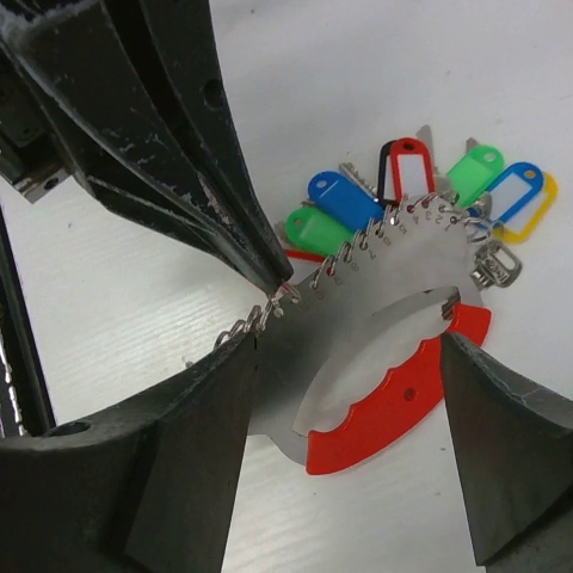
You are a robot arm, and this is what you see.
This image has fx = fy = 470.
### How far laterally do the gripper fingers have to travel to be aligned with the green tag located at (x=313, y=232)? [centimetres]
Around 1.9 cm left.

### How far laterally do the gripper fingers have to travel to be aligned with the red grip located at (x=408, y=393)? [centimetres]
Around 2.8 cm right.

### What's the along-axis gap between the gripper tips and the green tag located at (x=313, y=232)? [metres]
Close to 0.093 m.

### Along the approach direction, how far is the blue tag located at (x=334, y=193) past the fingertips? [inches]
About 4.3 in along the axis.

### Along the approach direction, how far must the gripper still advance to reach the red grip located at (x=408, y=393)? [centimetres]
2.1 cm along the approach axis.

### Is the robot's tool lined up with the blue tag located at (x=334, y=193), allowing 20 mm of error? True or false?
false

